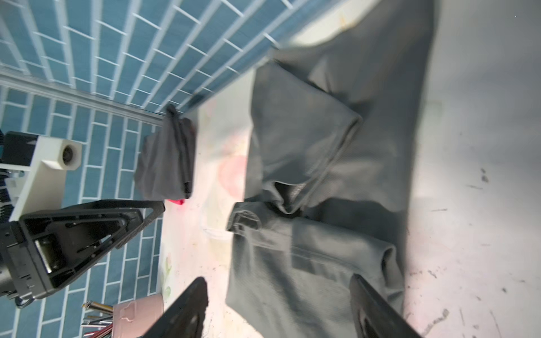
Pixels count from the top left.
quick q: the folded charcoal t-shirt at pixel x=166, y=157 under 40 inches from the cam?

Yes

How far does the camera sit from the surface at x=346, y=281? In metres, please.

0.168

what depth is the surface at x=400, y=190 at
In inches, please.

6.5

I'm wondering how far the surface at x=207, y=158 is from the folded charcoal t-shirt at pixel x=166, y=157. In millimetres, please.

136

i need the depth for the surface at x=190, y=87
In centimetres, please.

50.5

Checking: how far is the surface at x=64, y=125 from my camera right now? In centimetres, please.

55.0

